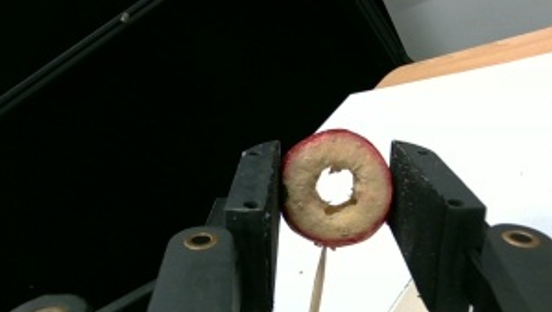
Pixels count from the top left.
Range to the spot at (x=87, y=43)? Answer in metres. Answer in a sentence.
The z-distance from the camera to the spot at (x=87, y=43) is 1.126 m.

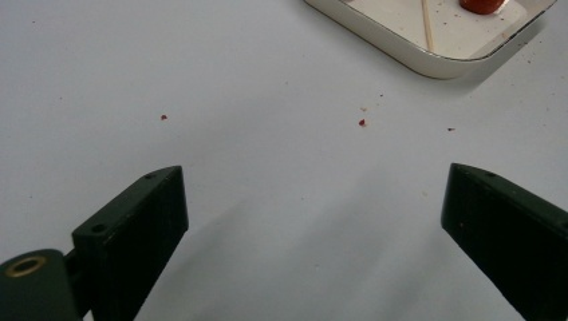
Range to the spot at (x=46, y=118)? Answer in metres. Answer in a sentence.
The z-distance from the camera to the spot at (x=46, y=118) is 0.141 m.

